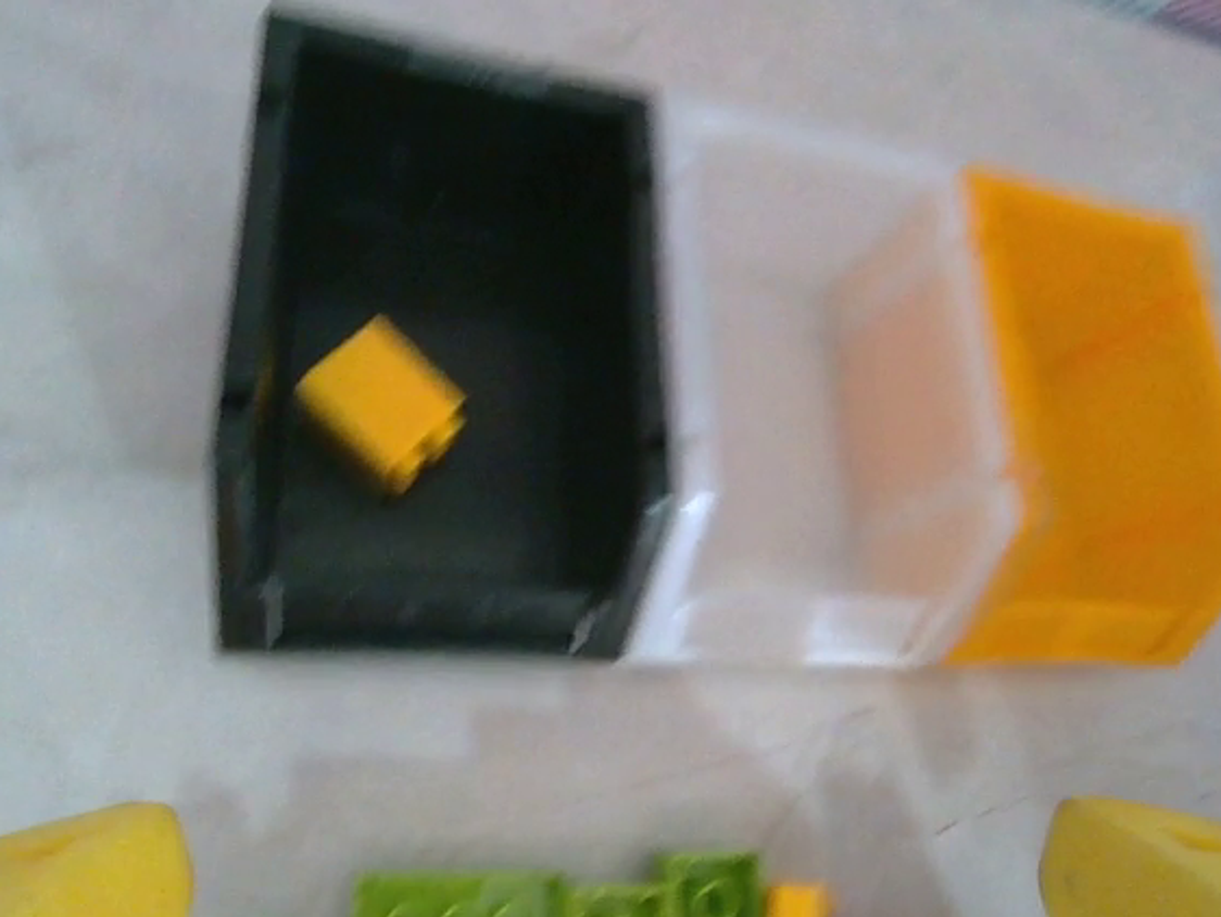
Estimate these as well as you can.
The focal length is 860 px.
Measured lengthwise in real life, which is shorter, the black container at x=452, y=196 or the small yellow-orange studded plastic brick at x=374, y=392?
Answer:
the small yellow-orange studded plastic brick
For moving the lime green lego at x=718, y=889 to the black container at x=452, y=196, state the direction in the image: up or down.
Answer:
up
in the image, relative to the lime green lego at x=718, y=889, is the black container at x=452, y=196 left or right?
Answer:
left
can you tell me if the black container at x=452, y=196 is down or up from the small yellow-orange studded plastic brick at x=374, y=392 in the picture?
Answer:
up
which direction does the lime green lego at x=718, y=889 need to be dragged to reach the small yellow-orange studded plastic brick at x=374, y=392, right or left?
Answer:
left
